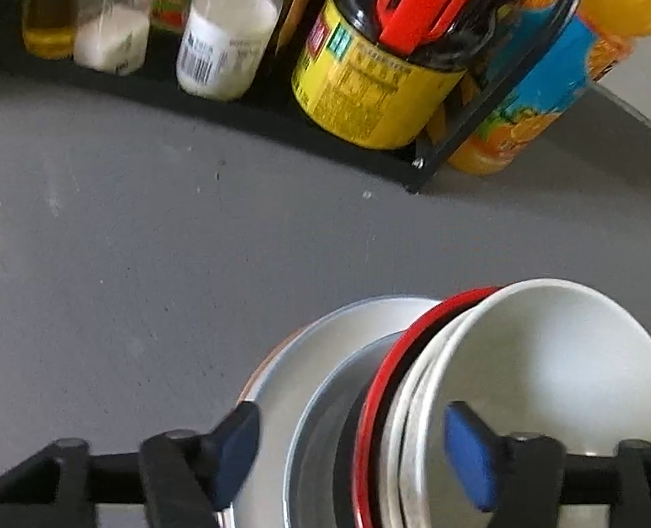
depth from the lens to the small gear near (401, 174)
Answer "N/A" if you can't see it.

N/A

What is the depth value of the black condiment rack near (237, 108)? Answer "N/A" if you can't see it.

31.0 cm

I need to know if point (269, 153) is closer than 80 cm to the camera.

Yes

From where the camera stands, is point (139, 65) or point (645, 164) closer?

Point (139, 65)

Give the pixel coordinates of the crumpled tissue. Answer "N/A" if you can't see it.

N/A

